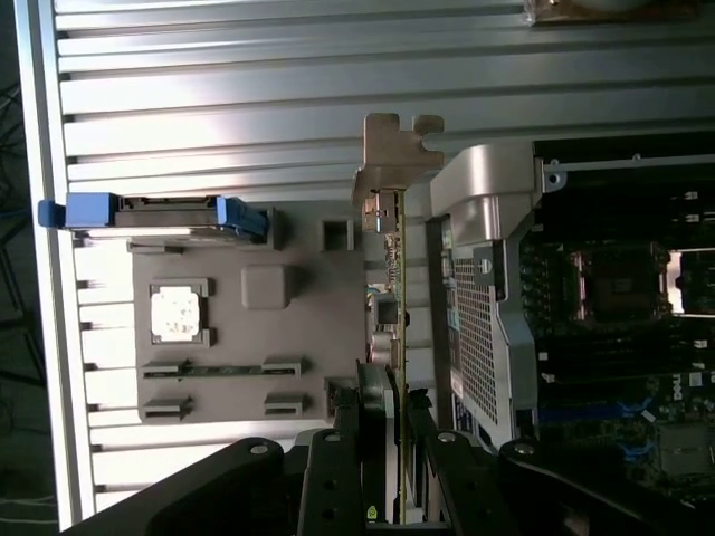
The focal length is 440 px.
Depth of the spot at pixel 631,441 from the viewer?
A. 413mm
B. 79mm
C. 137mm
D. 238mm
A. 413mm
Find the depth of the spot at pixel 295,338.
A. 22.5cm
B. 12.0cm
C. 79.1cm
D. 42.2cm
D. 42.2cm
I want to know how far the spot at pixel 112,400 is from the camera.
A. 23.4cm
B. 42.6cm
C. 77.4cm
B. 42.6cm
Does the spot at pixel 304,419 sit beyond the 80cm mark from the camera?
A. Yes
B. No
B. No
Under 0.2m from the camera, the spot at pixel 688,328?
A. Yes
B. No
B. No
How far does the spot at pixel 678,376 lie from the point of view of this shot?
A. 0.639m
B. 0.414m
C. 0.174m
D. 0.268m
B. 0.414m
